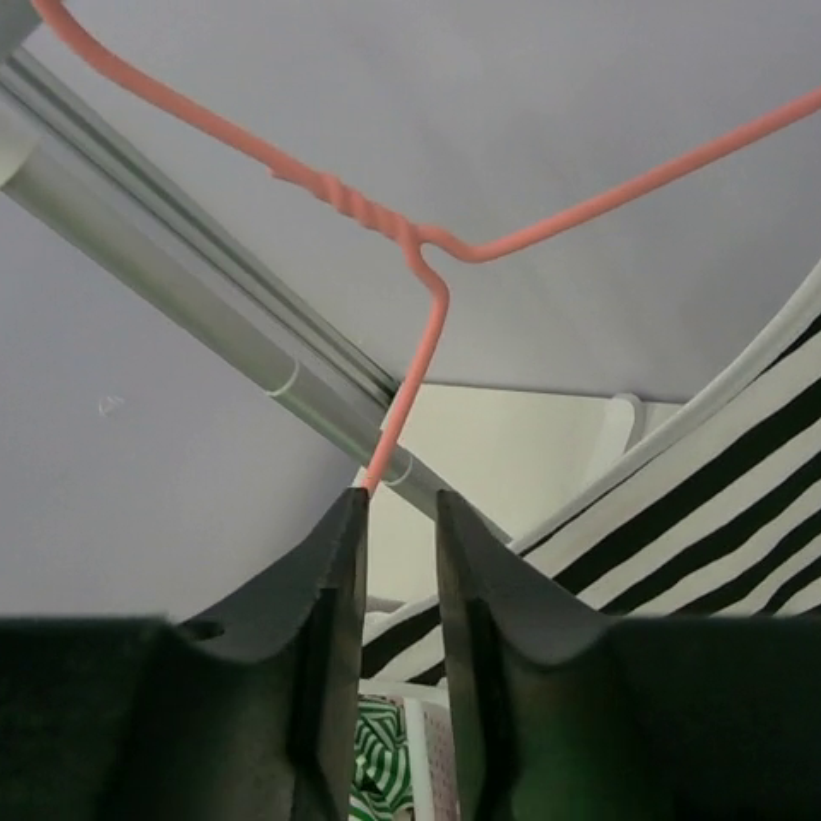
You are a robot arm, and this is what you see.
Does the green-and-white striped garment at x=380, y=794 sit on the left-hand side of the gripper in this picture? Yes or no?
Yes.

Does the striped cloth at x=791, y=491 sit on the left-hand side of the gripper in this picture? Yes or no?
No.

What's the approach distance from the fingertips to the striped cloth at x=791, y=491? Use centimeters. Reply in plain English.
For the fingertips to be even with the striped cloth at x=791, y=491, the arm must advance 3.8 cm.

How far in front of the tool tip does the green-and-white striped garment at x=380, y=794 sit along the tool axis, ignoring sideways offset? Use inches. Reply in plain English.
Only counting the approach direction, the green-and-white striped garment at x=380, y=794 is forward of the fingertip plane by 0.4 in.

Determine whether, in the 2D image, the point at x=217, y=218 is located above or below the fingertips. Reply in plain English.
The point at x=217, y=218 appears above the fingertips in the 2D image.

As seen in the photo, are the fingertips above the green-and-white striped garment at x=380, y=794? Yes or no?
Yes.

